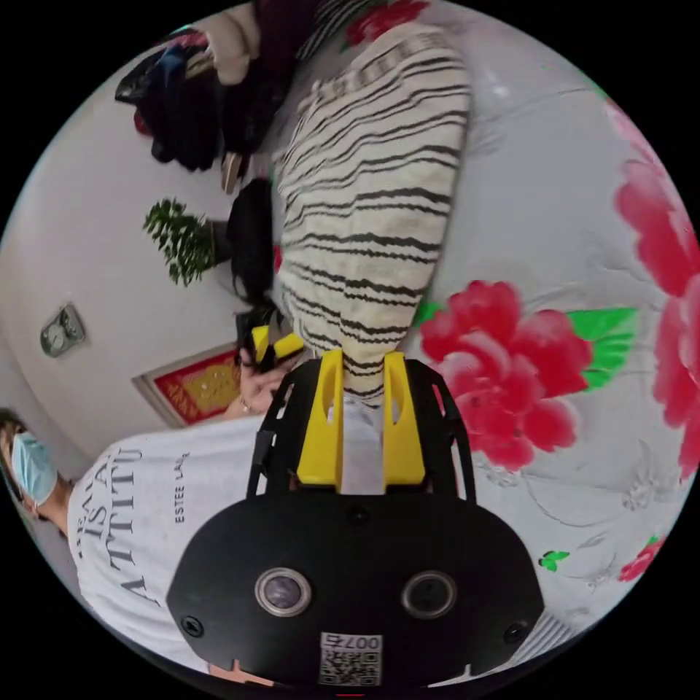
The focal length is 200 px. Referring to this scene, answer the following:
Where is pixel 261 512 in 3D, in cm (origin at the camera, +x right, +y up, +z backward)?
(-2.5, -4.2, -4.3)

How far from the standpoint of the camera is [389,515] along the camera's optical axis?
4.4cm

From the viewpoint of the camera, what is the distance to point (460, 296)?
0.12 m

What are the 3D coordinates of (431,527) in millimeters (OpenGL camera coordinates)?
(20, -44, -40)

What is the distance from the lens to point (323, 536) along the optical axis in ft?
0.13

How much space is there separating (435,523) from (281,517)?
0.133 ft

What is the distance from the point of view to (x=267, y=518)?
0.04m

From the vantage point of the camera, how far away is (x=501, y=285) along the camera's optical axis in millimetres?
94

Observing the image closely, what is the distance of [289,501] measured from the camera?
4.7cm

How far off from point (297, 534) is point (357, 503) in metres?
0.02

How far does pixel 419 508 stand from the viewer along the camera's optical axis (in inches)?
1.75

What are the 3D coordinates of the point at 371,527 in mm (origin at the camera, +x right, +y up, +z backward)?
(5, -43, -41)

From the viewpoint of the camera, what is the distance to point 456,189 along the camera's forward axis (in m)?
0.09

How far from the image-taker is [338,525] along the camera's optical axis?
42mm

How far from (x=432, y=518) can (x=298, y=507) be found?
0.04m
